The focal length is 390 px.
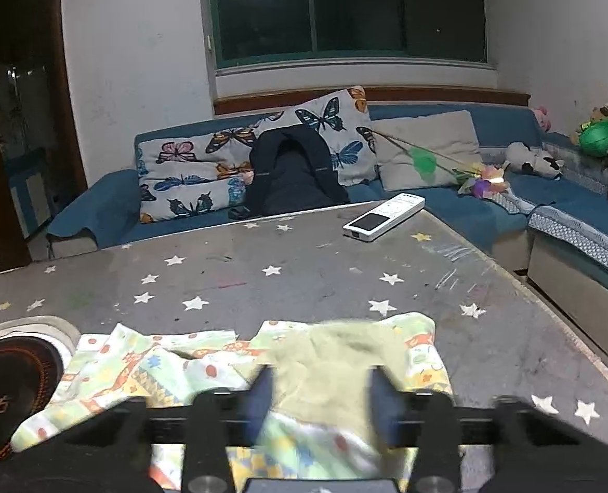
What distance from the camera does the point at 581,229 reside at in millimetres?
1160

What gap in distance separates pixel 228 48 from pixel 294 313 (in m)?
2.513

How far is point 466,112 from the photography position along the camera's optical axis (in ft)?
6.056

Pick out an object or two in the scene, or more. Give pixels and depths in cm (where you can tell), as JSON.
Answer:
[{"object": "dark backpack", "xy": [292, 176], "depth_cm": 149.3}, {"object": "tabletop", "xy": [321, 274], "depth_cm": 42.7}, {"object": "garment", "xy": [238, 383]}]

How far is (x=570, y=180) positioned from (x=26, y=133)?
4.648 m

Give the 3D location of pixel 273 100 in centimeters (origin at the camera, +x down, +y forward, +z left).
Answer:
(-81.4, 204.7, 17.4)

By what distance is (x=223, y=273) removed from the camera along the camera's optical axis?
452mm

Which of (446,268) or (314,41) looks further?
(314,41)

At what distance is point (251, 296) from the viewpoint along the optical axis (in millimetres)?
400

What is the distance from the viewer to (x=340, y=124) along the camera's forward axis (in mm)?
1766

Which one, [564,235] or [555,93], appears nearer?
[564,235]

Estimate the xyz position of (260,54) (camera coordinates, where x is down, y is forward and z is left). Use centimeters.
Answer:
(-132.8, 242.6, 30.9)

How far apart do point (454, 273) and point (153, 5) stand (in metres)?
2.024

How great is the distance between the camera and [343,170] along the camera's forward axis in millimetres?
1773

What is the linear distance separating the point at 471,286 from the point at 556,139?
6.714 ft

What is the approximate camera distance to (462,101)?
85.90 inches

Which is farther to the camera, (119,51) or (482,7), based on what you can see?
(482,7)

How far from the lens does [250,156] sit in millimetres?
1515
